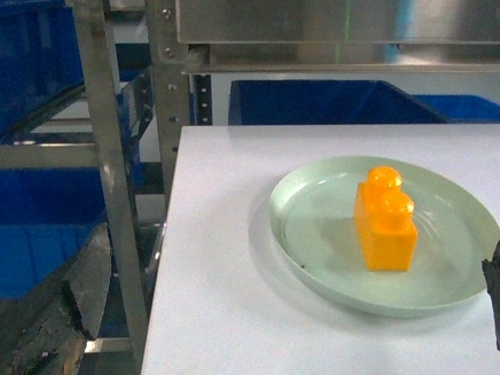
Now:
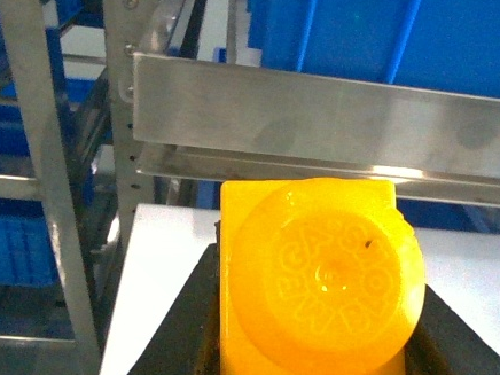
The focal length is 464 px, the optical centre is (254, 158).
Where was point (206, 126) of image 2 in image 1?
[232, 23]
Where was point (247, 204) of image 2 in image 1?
moved
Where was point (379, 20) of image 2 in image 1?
out of view
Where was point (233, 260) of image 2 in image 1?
moved
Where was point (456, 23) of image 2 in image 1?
out of view
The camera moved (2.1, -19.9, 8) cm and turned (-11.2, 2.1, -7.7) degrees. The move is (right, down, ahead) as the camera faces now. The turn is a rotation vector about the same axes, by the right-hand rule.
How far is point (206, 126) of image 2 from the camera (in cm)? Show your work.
In image 1: (232, 23)
Lens distortion: small
Without the rotation = (232, 23) rotated by (11.2, -2.1, 7.7) degrees = (239, -86)
Shift in y = -86 - 126 = -212 px
Pixels from centre = -86 - 158 = -244 px
Depth = (focal length * move down - pixels from centre * move ahead) / shift = (464 * (-19.9) - (-244) * 8) / (-212) = (-9233.6 - (-1952)) / (-212) = -7281.6 / (-212) = 34.3 cm
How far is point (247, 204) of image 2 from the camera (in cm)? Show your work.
In image 1: it moved, so can't triangulate
Estimated depth ~ 8.0 cm
